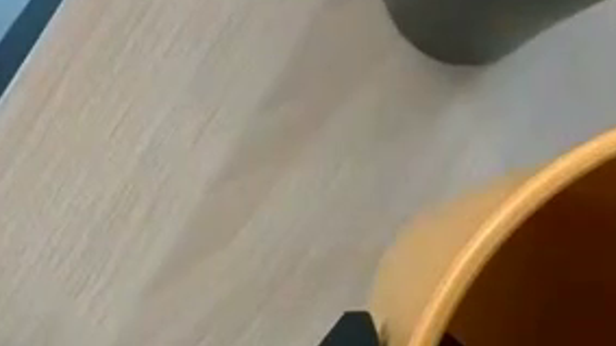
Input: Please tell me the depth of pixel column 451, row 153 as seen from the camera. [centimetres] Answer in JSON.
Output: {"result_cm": 24.2}
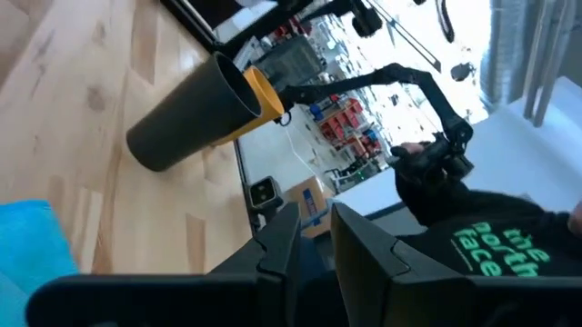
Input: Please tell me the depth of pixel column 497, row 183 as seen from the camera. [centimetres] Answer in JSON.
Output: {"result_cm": 287.7}
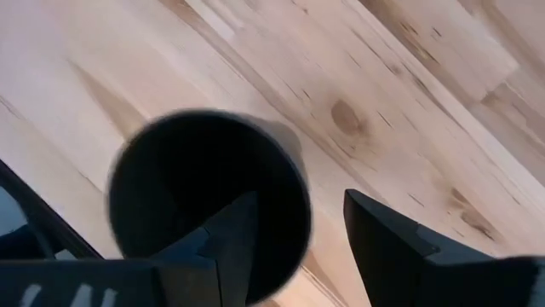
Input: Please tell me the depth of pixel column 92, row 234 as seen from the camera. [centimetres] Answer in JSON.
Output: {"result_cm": 26.3}
